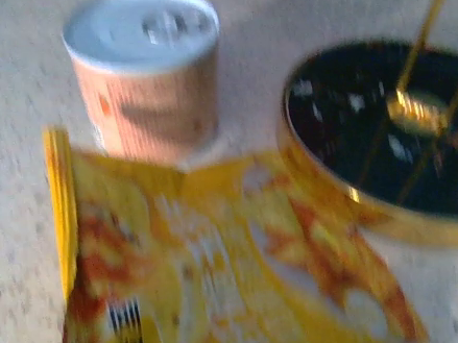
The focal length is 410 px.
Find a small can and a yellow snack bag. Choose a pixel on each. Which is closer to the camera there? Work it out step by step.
Small can: at (141, 44), depth: about 18.8 cm
Yellow snack bag: at (224, 297), depth: about 14.6 cm
Depths: 14.6 < 18.8
Answer: yellow snack bag
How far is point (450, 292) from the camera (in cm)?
18.5
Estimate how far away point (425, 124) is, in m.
0.220
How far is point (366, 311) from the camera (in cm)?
16.2
